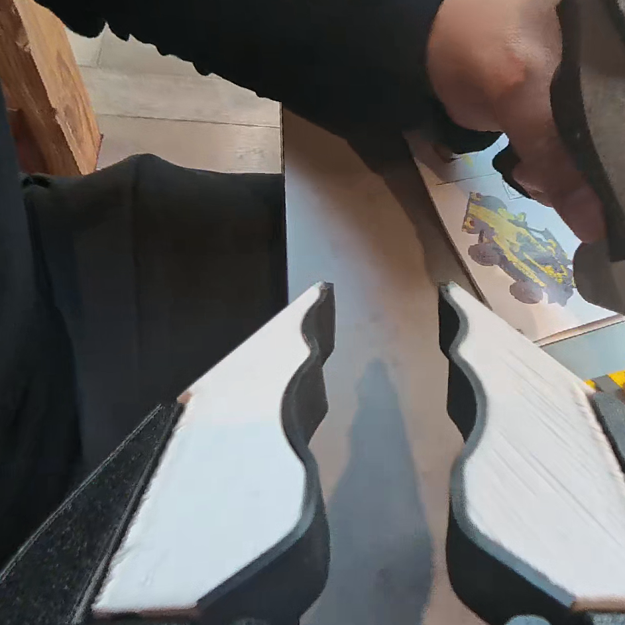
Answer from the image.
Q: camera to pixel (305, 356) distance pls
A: approximately 0.106 meters
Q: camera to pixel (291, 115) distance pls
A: approximately 0.308 meters
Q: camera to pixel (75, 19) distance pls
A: approximately 0.347 meters
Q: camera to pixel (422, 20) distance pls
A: approximately 0.221 meters
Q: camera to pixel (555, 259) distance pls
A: approximately 0.261 meters
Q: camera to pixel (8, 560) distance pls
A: approximately 0.251 meters
